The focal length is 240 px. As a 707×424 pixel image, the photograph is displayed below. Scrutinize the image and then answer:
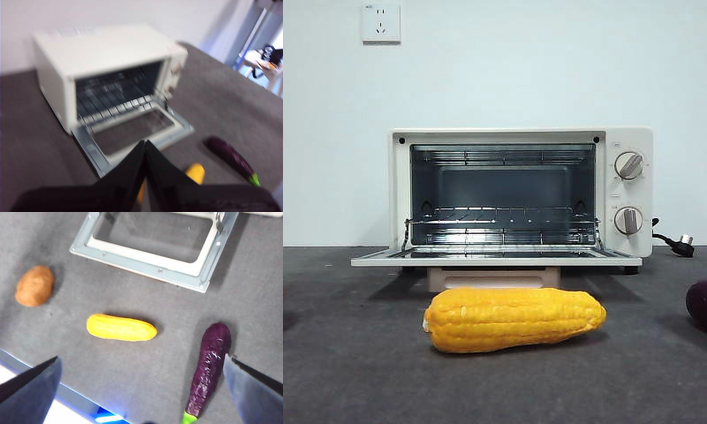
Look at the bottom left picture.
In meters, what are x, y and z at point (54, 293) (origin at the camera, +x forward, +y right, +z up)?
(0.533, -0.195, 0.055)

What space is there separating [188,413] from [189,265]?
0.234m

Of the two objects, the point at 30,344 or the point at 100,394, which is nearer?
the point at 100,394

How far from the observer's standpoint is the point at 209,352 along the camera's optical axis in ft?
1.166

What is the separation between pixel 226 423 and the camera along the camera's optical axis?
360 mm

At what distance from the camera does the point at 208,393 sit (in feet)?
1.161

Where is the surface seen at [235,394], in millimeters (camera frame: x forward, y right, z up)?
(119, 47, -39)

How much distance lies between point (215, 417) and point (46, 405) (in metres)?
0.323

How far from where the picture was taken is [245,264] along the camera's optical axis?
15.84 inches

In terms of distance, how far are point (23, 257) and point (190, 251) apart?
0.414m

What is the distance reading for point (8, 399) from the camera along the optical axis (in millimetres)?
84

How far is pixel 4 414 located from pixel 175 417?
1.137 ft

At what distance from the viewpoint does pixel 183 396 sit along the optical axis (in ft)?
1.280

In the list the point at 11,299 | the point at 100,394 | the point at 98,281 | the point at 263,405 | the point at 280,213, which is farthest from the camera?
the point at 11,299

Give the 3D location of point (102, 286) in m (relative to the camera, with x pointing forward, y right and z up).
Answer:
(0.494, -0.081, 0.066)

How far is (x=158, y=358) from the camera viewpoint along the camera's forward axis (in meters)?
0.418

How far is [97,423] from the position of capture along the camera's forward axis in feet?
1.419

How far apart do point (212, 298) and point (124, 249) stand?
0.189 meters

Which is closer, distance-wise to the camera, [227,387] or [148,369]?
[227,387]

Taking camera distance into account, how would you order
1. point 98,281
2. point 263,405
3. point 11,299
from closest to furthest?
1. point 263,405
2. point 98,281
3. point 11,299

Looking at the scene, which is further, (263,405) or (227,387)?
(227,387)

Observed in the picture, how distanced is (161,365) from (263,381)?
0.318 meters

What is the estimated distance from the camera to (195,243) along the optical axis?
446mm
